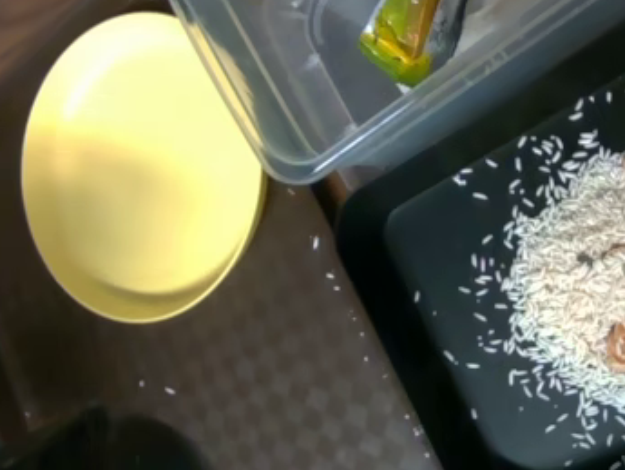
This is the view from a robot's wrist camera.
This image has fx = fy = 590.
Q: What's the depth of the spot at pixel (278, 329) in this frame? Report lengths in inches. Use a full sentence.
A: The spot at pixel (278, 329) lies at roughly 13.7 inches from the camera.
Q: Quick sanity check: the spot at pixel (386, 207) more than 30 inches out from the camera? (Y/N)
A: N
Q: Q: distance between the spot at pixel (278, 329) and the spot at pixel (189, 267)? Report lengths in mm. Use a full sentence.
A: The distance of the spot at pixel (278, 329) from the spot at pixel (189, 267) is about 71 millimeters.
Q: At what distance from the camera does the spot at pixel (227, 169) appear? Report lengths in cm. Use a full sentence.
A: The range from the camera to the spot at pixel (227, 169) is 36.0 centimeters.
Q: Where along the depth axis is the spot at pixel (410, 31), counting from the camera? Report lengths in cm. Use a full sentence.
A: The depth of the spot at pixel (410, 31) is 26.2 centimeters.
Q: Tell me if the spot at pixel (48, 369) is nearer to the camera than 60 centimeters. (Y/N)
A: Y
